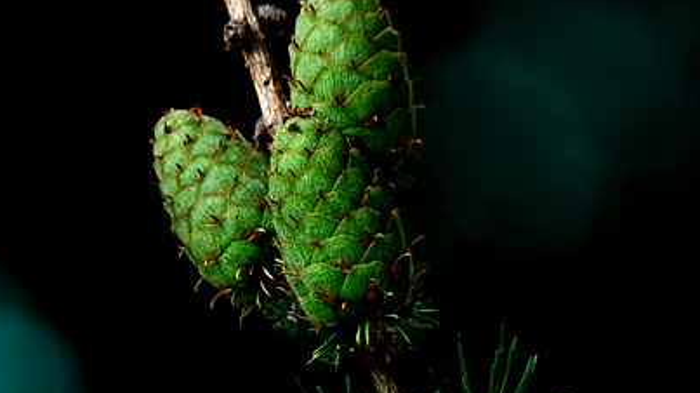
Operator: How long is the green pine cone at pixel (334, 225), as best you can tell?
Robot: I'd put the green pine cone at pixel (334, 225) at 3.0 centimeters.
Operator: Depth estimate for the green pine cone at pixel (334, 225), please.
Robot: Depth: 16.6 centimeters.
